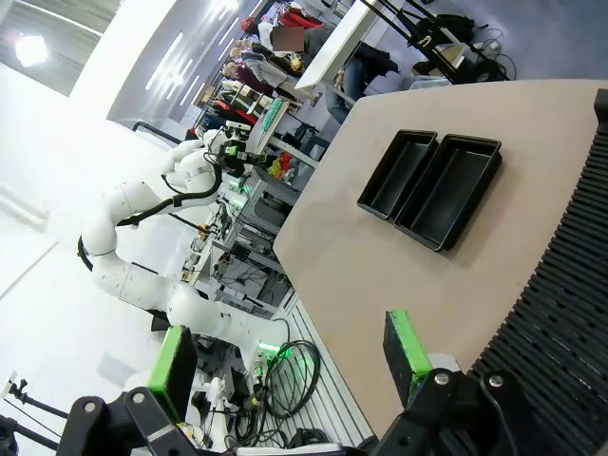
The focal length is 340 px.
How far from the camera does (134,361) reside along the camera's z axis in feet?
10.22

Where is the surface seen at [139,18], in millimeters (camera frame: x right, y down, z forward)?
(-2120, -2750, 3363)

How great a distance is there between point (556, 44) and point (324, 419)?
2.23 m

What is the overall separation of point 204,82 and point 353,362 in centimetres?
733.3

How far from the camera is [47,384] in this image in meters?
2.10

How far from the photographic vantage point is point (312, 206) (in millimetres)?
1021

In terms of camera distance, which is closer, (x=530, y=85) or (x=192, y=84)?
(x=530, y=85)

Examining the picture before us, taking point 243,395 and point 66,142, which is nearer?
point 243,395

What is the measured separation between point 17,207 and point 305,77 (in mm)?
4339

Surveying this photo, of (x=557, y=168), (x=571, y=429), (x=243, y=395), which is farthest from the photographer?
(x=243, y=395)

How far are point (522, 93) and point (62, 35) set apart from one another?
5.02m

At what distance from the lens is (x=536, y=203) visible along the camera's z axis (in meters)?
0.36

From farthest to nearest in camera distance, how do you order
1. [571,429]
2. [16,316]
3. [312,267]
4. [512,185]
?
1. [16,316]
2. [312,267]
3. [512,185]
4. [571,429]

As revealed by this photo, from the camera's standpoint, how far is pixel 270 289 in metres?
3.45

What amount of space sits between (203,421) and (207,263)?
179.9 centimetres

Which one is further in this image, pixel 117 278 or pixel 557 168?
pixel 117 278

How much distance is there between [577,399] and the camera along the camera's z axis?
0.687 ft

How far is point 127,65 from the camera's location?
3.57m

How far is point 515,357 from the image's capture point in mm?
289

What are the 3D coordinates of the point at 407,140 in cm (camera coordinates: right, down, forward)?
(21.4, -20.2, 68.8)

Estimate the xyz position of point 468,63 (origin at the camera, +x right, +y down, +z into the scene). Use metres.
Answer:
(1.011, -1.071, 1.778)

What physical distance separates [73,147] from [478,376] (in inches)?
190.36

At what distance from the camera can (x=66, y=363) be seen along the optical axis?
244.6 cm
